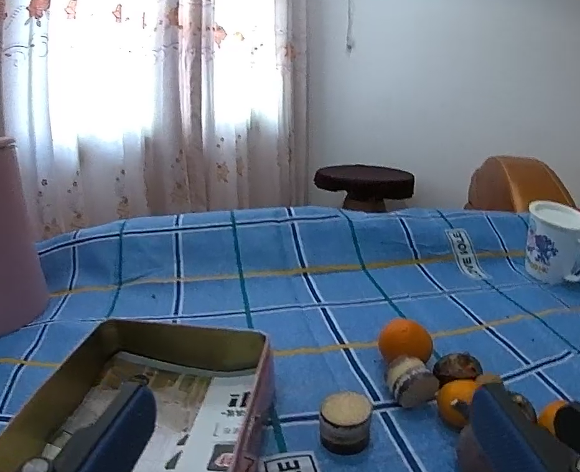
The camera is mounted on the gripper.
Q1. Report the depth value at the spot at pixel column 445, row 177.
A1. ~242.1 cm

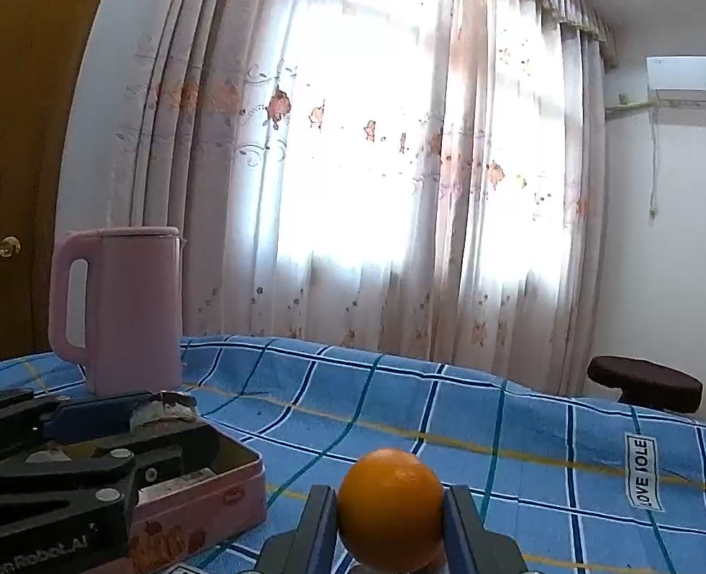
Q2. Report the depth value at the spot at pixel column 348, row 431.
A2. ~43.9 cm

